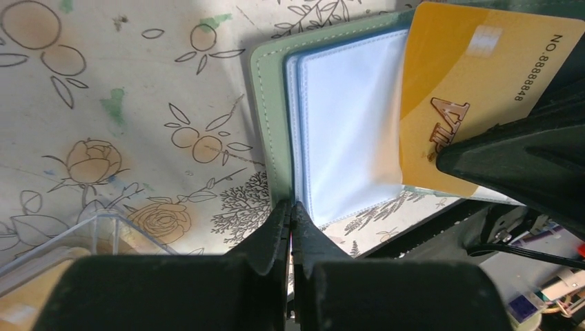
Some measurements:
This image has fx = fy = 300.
point (348, 106) depth from viewpoint (cm): 12.3
distance from camera to point (132, 22) (cm): 8.4
point (525, 236) camera distance (cm): 33.0
